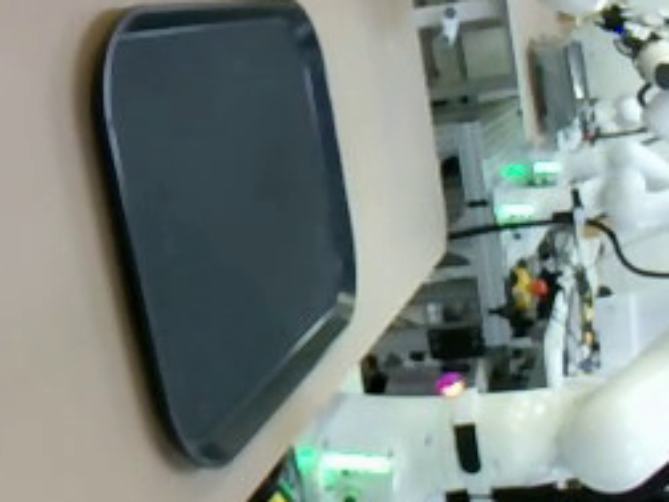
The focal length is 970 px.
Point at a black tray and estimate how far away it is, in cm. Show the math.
Position in the image: (224, 176)
Edges: (195, 7), (267, 417)
Apparent size = sqrt((267 - 195)^2 + (417 - 7)^2) = 416 px
Physical size: about 26.3 cm
Distance from the camera = focal length * physical size / apparent size = 970 * 26.3 / 416 = 61.3 cm
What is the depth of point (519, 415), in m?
1.038
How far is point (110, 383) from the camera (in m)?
0.470
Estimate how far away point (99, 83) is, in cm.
47.4
